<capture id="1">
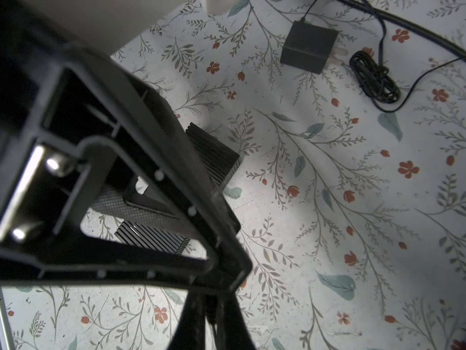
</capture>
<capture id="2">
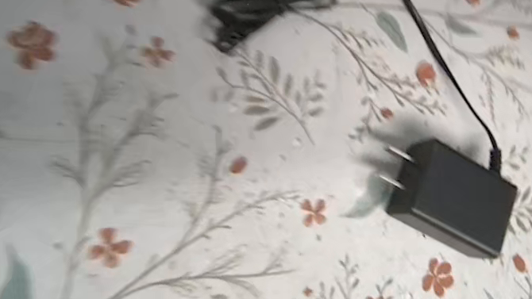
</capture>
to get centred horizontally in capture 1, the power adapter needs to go left.
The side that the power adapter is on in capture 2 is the right.
